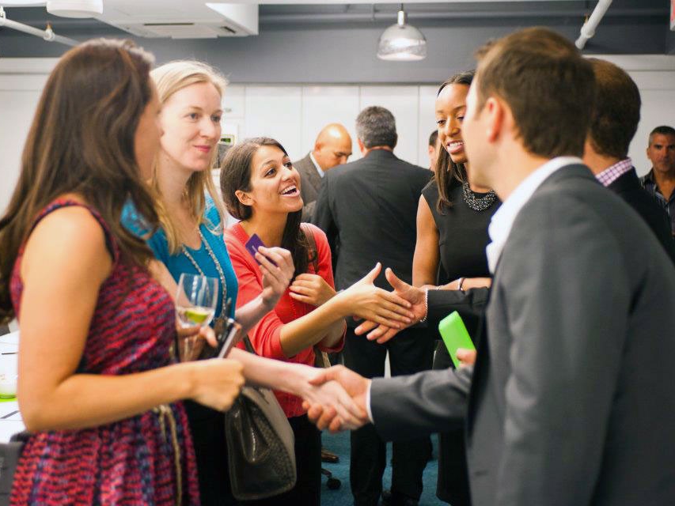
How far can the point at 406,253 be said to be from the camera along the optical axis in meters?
4.23

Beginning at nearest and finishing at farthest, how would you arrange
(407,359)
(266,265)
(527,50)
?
(527,50), (266,265), (407,359)

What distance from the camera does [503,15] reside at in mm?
6389

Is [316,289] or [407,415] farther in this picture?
[316,289]

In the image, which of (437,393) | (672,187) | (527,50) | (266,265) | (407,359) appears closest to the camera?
(527,50)

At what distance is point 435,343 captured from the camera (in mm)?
4139

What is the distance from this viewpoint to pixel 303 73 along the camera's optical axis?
6714mm

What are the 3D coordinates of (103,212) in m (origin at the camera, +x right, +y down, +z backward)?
(-0.39, -0.07, -1.30)

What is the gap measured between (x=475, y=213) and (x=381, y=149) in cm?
183

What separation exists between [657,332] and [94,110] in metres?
0.97

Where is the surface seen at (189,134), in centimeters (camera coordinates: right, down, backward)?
(-35, -29, -187)

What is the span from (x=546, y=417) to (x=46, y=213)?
2.75 ft

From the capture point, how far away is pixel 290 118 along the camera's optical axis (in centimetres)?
685

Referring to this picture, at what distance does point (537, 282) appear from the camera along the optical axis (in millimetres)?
1098

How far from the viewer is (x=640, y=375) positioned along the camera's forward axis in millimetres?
1135

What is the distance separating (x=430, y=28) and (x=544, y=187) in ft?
18.6

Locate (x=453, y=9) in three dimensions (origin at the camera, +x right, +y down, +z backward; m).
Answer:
(0.97, -2.04, -6.52)

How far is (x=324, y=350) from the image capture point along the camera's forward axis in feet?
8.45

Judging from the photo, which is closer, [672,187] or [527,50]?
[527,50]

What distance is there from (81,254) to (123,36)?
6264mm

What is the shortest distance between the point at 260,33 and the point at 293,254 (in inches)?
180

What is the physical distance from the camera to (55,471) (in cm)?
131
